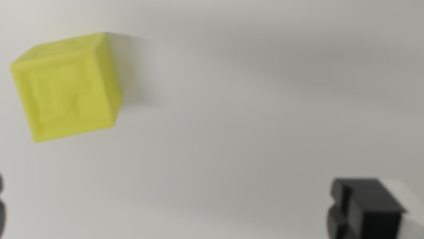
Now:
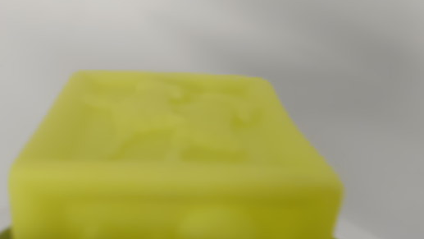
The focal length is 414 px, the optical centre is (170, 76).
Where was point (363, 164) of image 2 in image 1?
[240, 108]
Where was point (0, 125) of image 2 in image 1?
out of view
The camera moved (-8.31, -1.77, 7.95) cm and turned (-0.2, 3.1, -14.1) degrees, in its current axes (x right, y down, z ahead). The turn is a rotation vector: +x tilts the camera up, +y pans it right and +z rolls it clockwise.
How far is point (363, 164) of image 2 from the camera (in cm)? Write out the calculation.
In image 1: (240, 108)
Lens distortion: small
With the camera's turn undone = (240, 108) rotated by (0.2, -3.1, 14.1) degrees = (208, 120)
Disparity in x = 208 - 363 = -155 px
Pixels from centre = 208 - 170 = 38 px
Depth = (focal length · move right - pixels from centre · move ahead) / disparity = (414 · (-8.31) - 38 · 7.95) / (-155) = (-3440.34 - 302.1) / (-155) = -3742.44 / (-155) = 24.1 cm
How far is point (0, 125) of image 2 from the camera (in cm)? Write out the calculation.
In image 1: out of view, so can't triangulate
Estimated depth ≈ 23.5 cm
